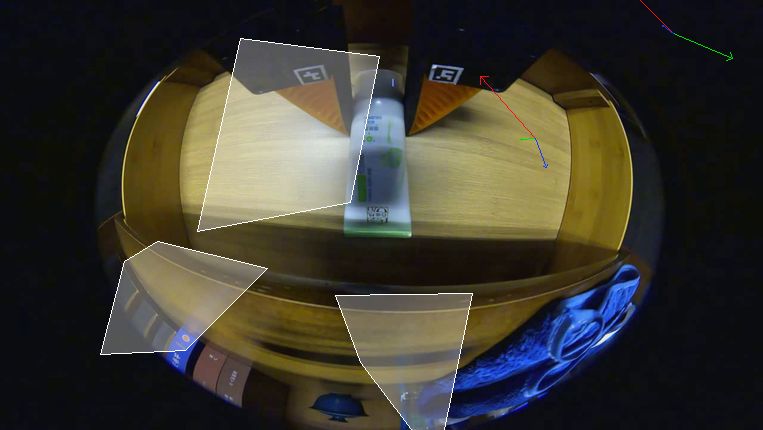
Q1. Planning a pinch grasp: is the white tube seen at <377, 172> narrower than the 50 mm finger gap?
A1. yes

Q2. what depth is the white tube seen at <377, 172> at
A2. 114 mm

